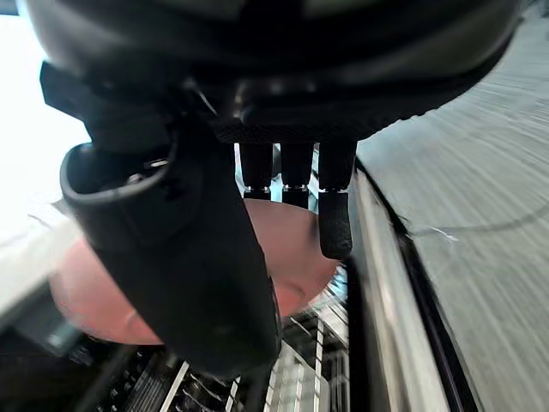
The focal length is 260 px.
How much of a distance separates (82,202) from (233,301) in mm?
37

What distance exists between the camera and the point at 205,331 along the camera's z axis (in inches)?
2.49

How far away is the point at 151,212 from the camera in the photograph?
4.7cm

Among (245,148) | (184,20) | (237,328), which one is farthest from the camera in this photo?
(245,148)

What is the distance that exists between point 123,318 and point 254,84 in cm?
13.3

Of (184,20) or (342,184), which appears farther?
(342,184)

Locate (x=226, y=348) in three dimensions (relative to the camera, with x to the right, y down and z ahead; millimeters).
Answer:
(-14, 37, 69)

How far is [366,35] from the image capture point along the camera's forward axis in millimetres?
44

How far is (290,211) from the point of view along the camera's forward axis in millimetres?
124

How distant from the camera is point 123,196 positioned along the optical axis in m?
0.05

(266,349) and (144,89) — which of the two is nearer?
(144,89)

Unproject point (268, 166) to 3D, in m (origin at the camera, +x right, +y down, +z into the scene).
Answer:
(-0.004, -0.022, 0.132)

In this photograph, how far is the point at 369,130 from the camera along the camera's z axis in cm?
7.6

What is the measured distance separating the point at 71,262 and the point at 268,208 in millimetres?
99

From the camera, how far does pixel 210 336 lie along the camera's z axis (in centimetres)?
6.4

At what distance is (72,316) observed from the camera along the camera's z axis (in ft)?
0.44

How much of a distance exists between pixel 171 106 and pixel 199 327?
0.164 feet

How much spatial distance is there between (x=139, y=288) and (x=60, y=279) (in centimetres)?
11.0

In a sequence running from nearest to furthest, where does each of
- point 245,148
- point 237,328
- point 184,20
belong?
point 184,20 < point 237,328 < point 245,148

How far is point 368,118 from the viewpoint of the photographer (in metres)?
0.06

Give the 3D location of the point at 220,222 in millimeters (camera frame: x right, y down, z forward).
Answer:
(-12, 3, 55)

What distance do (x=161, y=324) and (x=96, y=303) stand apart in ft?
0.30

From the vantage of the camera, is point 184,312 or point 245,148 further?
point 245,148
